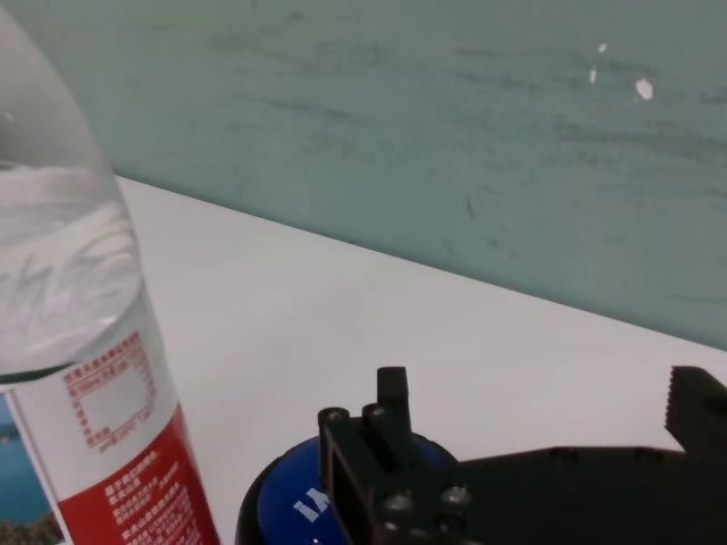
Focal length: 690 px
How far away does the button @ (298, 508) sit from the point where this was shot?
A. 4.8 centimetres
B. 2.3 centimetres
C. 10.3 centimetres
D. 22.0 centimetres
D
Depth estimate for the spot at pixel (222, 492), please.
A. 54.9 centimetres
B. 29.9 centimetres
B
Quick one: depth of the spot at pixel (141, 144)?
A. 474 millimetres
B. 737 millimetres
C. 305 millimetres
B
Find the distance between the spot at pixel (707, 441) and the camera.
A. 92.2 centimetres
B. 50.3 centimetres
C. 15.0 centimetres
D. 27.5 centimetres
C
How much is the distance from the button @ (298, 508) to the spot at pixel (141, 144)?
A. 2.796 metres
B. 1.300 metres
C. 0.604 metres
C
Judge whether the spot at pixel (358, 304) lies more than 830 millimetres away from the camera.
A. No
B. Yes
A
